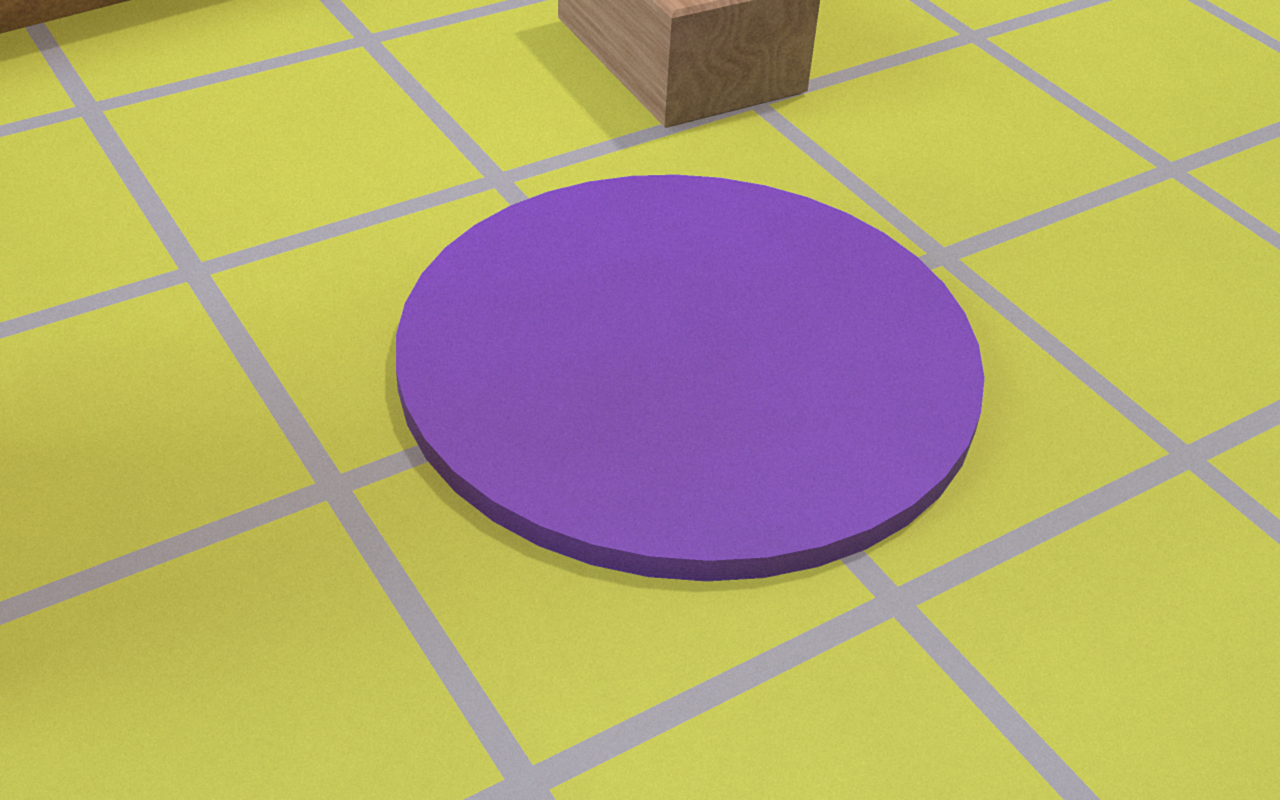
The image puts the coaster at column 688, row 377 at a depth of 21.5 cm.
Measured point to point, the coaster at column 688, row 377 and pixel column 708, row 46 are 7.5 cm apart.
Of pixel column 810, row 413 and pixel column 708, row 46, the one nearer the lens is pixel column 810, row 413.
Pixel column 727, row 332 has a depth from the camera of 22.2 cm.
From the lens, pixel column 543, row 623 is about 18.6 cm away.
Pixel column 1141, row 116 lies at roughly 28.1 cm from the camera.
The camera sees pixel column 543, row 436 at a depth of 20.4 cm.
